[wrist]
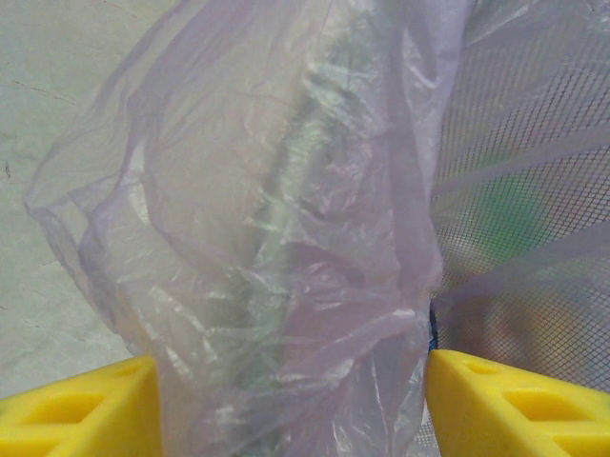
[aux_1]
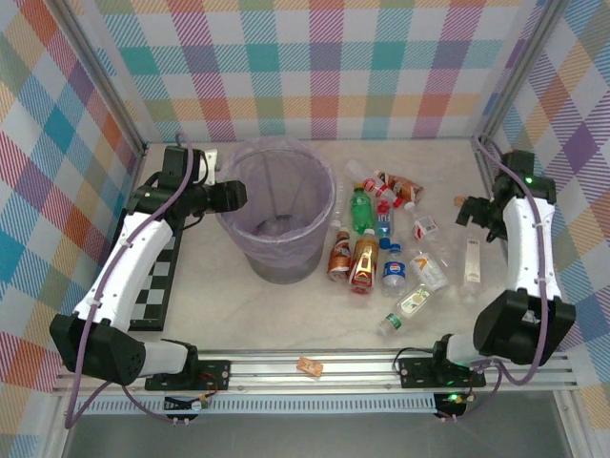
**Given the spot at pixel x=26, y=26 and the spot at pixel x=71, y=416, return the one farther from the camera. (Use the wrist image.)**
spot at pixel x=26, y=26

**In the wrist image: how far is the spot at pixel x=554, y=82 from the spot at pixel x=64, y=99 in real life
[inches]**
14.2

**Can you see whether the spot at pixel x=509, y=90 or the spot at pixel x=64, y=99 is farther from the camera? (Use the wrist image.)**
spot at pixel x=64, y=99

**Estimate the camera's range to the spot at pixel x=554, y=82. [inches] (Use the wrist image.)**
6.6

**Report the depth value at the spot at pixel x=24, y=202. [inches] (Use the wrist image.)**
11.5

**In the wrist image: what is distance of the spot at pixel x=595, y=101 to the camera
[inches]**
6.7

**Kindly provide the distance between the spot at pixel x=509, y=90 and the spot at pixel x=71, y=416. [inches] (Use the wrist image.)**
8.0

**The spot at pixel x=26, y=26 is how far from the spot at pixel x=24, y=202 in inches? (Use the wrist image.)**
6.5

